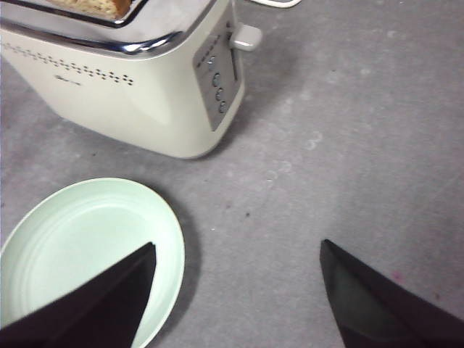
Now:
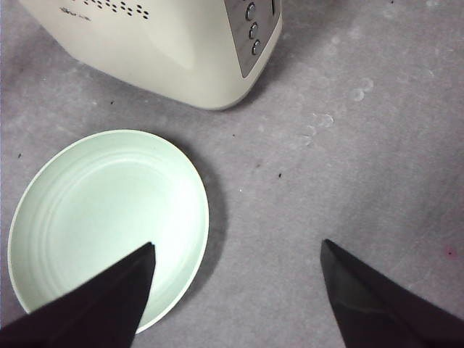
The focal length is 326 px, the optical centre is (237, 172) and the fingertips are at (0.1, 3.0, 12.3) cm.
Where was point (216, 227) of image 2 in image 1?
[191, 264]
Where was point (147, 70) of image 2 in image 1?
[128, 126]
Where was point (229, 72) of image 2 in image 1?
[200, 127]
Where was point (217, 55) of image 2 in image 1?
[189, 113]
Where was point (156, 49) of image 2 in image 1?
[137, 108]
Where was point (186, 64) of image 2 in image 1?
[163, 120]
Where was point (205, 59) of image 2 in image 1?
[180, 116]
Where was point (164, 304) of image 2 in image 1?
[142, 338]
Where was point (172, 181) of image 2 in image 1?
[149, 223]
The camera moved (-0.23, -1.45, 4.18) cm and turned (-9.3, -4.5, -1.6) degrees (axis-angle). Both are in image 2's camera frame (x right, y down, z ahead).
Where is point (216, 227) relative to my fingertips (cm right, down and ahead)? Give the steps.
In image 1: (191, 264)
Lens distortion: small
Corrected for the turn = (191, 264) rotated by (9.3, 4.5, 1.6) degrees = (216, 207)
Shift in y = 207 - 227 = -20 px
Pixels from centre = 207 - 172 = 35 px
Depth = (focal length * move down - pixels from centre * move ahead) / shift = (326 * (-1.45) - 35 * 4.18) / (-20) = (-472.7 - 146.3) / (-20) = -619 / (-20) = 30.9 cm
Right of the camera = (x - centre x) * depth / focal length = (216 - 237) * 30.9 / 326 = -2.0 cm
Down from the camera = (y - centre y) * depth / focal length = (227 - 172) * 30.9 / 326 = 5.2 cm
From the fingertips = (right, down, depth) - fingertips = (-2.0, 5.2, 30.9) - (0.1, 3.0, 12.3) = (-2.1, 2.2, 18.6) cm
Between the fingers? no
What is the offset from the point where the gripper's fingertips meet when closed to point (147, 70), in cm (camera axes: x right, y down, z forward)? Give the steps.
In image 1: (128, 126)
Lens distortion: small
Corrected for the turn = (128, 126) rotated by (9.3, 4.5, 1.6) degrees = (154, 69)
Shift in x = 154 - 147 = 7 px, too small to triangulate
Depth ≈ 30.7 cm
Right of the camera = (x - centre x) * depth / focal length = (147 - 237) * 30.7 / 326 = -8.5 cm
Down from the camera = (y - centre y) * depth / focal length = (70 - 172) * 30.7 / 326 = -9.6 cm
From the fingertips = (right, down, depth) - fingertips = (-8.5, -9.6, 30.7) - (0.1, 3.0, 12.3) = (-8.6, -12.6, 18.4) cm
Between the fingers? no
